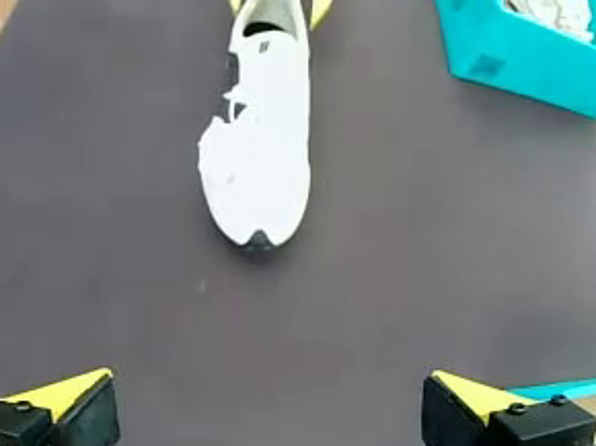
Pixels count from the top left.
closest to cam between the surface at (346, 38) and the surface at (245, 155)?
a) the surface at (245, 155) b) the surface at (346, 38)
a
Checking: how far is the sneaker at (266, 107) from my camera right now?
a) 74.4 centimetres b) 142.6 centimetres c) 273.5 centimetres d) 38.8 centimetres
d
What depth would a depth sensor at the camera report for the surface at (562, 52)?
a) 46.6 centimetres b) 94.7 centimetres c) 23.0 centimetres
a
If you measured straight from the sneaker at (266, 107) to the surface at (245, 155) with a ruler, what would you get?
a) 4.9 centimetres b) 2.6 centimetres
a
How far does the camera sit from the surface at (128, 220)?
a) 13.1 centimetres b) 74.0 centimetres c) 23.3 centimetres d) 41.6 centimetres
d
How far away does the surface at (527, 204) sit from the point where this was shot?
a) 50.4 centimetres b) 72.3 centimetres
a
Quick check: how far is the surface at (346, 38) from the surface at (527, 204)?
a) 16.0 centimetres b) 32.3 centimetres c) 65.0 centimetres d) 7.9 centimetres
b
